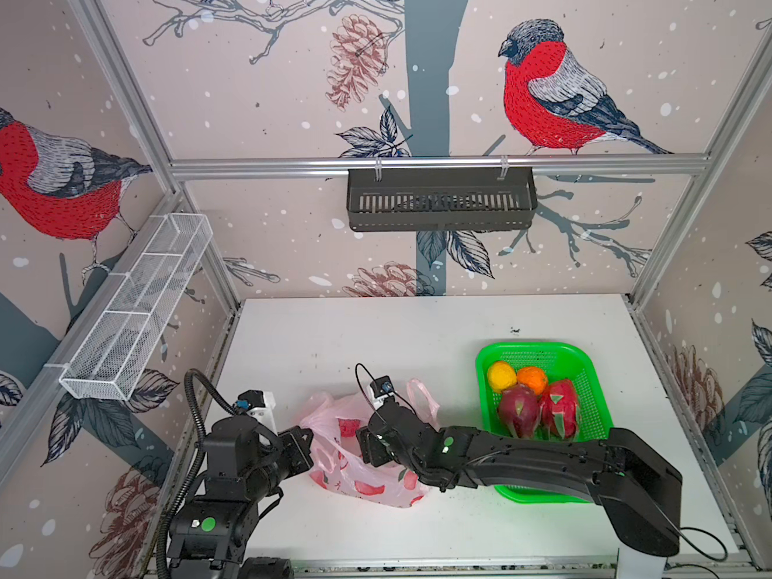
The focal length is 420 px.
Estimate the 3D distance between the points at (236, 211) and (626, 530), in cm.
106.5
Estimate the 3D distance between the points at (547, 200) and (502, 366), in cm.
43.2
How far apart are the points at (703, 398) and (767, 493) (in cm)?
24.1
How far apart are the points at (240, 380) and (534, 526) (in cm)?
76.6
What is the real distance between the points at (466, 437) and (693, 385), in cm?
74.8
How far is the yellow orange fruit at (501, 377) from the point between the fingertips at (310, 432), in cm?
46.2
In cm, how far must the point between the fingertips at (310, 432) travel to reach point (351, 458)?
8.6
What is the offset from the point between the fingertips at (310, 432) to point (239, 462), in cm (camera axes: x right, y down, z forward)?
-3.7, -1.1, -21.7
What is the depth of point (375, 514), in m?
0.856
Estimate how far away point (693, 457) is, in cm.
94.0
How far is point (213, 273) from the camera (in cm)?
118.8
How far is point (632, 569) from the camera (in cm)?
59.2
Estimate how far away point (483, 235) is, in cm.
114.4
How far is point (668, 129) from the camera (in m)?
0.921
